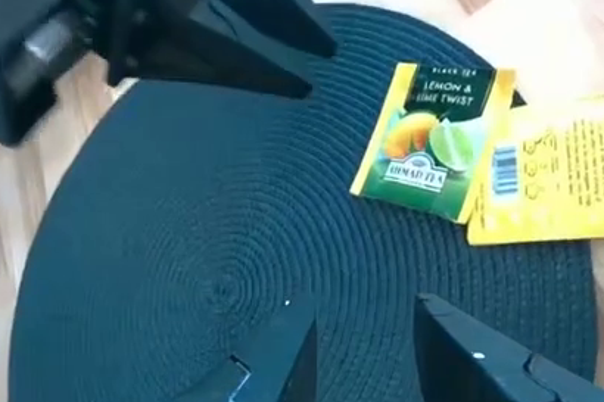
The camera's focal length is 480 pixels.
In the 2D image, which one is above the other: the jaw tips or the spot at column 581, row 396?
the jaw tips

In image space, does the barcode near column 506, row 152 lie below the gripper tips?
no

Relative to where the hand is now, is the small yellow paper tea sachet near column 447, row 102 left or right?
right

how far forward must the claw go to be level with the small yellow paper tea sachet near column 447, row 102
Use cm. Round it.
15

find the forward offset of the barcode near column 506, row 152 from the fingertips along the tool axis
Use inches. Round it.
5

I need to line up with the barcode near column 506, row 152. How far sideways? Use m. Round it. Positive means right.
0.07

